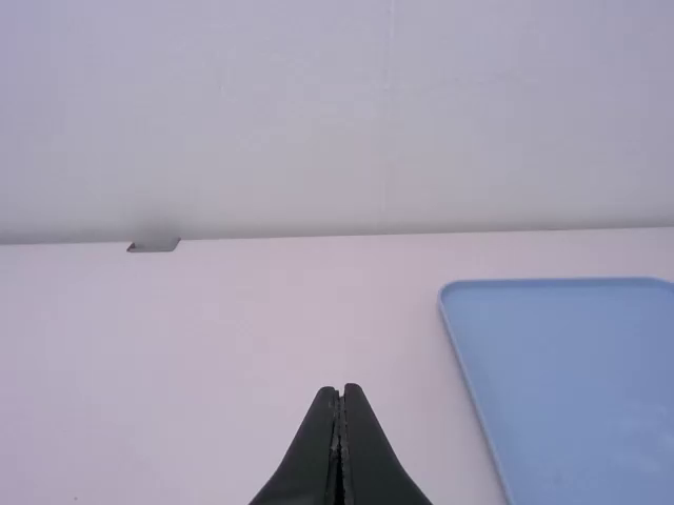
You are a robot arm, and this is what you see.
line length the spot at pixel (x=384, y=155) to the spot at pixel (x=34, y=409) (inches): 18
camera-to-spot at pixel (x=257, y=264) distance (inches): 20
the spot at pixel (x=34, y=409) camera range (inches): 13
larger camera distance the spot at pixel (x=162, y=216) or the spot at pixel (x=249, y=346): spot at pixel (x=162, y=216)
